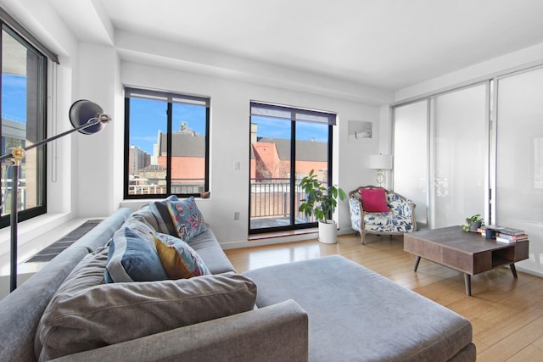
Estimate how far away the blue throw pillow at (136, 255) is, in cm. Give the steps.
Edge pixels: (105, 277), (167, 277)
Actual size ≈ 24.3 cm
Size in the image = 167 - 105 = 62 px
Focal length ≈ 240 px
Distance = focal length * actual size / size in the image = 240 * 24.3 / 62 = 94.1 cm
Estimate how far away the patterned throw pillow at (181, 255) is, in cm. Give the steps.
Edge pixels: (151, 232), (211, 273)
Actual size ≈ 32.1 cm
Size in the image = sqrt((211 - 151)^2 + (273 - 232)^2) = 73 px
Distance = focal length * actual size / size in the image = 240 * 32.1 / 73 = 105.5 cm
